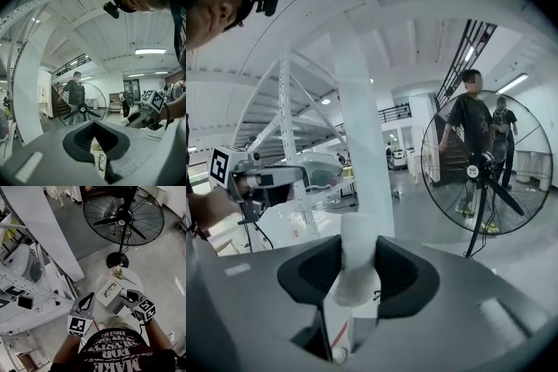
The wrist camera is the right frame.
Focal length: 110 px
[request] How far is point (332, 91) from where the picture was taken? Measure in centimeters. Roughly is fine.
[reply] approximately 77 centimeters
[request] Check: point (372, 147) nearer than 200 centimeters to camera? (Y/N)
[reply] Y
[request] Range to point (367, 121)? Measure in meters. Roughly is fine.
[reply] approximately 0.68 meters
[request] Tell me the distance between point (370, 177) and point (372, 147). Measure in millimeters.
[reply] approximately 215 millimeters
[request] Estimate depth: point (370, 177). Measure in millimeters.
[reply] approximately 785 millimeters
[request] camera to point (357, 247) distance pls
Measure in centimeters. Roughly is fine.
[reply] approximately 8 centimeters
